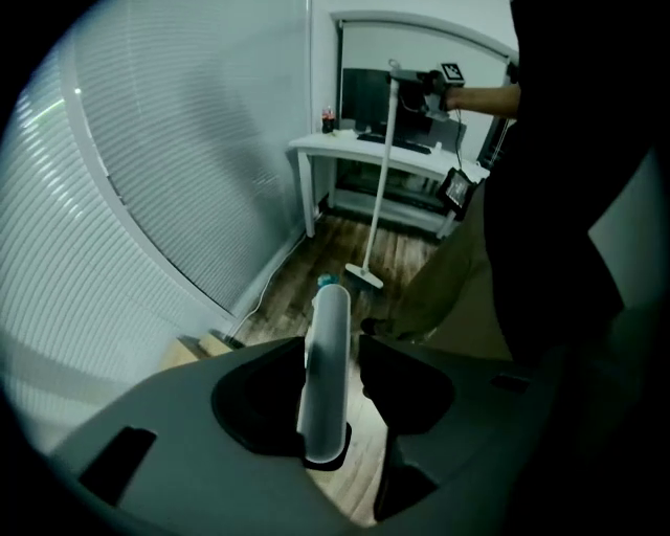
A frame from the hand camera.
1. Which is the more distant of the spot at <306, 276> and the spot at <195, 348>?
the spot at <306, 276>
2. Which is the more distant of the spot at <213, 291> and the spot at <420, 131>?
the spot at <420, 131>
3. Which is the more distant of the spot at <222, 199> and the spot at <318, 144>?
the spot at <318, 144>
